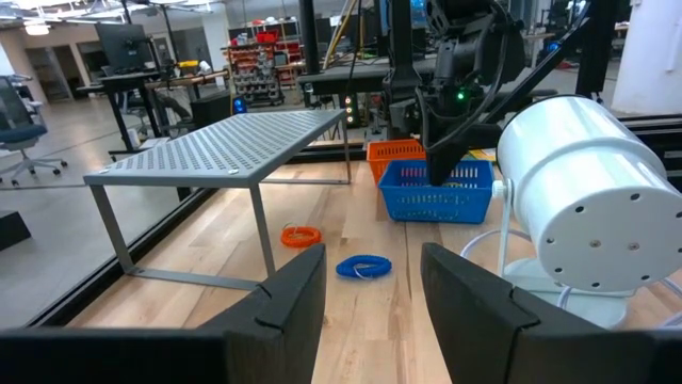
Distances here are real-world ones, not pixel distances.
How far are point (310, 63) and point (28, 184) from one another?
4039mm

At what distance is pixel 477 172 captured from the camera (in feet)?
1.714

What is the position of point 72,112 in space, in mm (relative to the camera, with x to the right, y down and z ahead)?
(-3493, -1065, 4394)

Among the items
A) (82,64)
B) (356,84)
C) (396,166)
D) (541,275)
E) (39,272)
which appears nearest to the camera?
(541,275)

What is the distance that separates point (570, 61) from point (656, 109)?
3760mm

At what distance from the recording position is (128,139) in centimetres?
377.0

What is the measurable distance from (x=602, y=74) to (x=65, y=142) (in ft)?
17.356

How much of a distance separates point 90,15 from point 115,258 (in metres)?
4.794

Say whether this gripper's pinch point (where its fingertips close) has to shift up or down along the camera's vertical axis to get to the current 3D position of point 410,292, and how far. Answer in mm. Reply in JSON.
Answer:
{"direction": "down", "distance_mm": 81}

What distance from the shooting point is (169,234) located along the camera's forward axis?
1.720ft

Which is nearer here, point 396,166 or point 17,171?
point 396,166

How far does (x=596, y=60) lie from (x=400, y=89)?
0.359 meters

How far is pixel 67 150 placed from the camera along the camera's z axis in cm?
416.1

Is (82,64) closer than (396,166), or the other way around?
(396,166)

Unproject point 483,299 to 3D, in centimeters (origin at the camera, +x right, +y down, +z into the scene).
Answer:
(2.8, 2.1, 7.0)

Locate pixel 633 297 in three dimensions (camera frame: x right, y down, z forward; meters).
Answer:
(0.271, 0.095, 0.320)

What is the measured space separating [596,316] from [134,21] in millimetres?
4835

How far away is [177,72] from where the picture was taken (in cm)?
383.2

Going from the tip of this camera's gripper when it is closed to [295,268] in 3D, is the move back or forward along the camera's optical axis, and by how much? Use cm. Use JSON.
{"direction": "back", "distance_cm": 2.5}

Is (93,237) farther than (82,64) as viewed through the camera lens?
No

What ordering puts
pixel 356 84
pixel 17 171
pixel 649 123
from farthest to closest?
pixel 17 171 → pixel 356 84 → pixel 649 123

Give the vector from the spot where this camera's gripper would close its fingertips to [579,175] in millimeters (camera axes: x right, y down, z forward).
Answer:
(148, -32, 120)

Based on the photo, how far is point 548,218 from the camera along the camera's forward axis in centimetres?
23.2

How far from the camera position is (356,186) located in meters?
0.628

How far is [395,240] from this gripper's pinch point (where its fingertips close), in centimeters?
34.4

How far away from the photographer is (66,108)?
4.368 m

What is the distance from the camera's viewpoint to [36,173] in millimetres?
3831
